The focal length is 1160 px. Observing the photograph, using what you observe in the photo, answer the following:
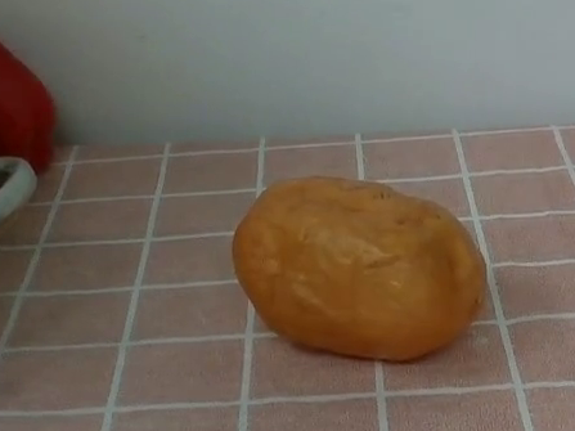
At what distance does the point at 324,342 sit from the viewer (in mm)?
386

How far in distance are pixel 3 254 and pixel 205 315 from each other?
0.329 feet

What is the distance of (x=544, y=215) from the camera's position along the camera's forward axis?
1.541 feet

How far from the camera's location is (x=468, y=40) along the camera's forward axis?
0.524 metres

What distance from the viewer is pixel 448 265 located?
1.204ft

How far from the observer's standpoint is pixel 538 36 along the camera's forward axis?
52.2cm

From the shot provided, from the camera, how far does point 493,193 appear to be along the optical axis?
19.26 inches

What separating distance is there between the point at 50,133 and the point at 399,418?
24.9 cm

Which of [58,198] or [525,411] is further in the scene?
[58,198]

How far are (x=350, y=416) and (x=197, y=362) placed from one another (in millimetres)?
62

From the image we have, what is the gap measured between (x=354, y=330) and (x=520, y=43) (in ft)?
0.672

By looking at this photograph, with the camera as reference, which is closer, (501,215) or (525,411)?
(525,411)

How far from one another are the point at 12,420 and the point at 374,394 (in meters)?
0.118

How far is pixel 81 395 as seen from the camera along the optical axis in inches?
15.20

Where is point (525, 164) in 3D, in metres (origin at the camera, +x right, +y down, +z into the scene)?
(0.104, -0.022, 0.511)

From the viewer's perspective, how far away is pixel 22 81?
0.524m

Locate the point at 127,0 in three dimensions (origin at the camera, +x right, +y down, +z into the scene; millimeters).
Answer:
(-70, -95, 522)

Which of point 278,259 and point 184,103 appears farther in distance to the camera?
point 184,103

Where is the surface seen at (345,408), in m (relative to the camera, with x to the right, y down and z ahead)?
(0.019, 0.062, 0.371)

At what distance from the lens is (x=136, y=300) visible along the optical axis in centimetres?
43.8

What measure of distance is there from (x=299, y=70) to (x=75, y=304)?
16.4 centimetres
